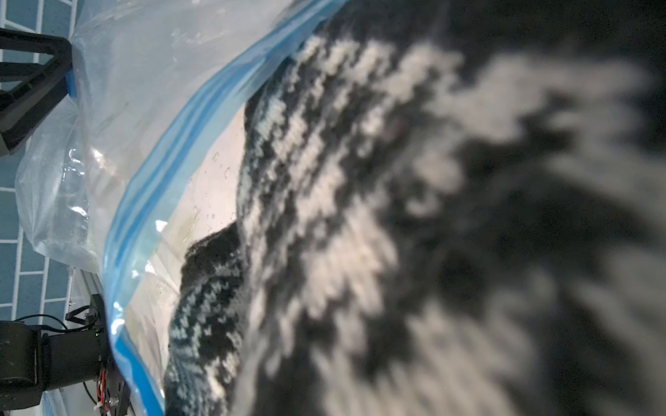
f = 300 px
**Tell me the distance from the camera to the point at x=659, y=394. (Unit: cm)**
About 3.5 cm.

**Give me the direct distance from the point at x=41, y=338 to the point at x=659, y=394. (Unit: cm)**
About 50.3 cm.

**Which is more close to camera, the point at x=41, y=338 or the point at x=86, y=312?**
The point at x=41, y=338 is closer to the camera.

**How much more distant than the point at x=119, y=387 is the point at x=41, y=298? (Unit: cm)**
Something like 19.2 cm.

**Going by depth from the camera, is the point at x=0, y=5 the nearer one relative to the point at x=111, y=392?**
No

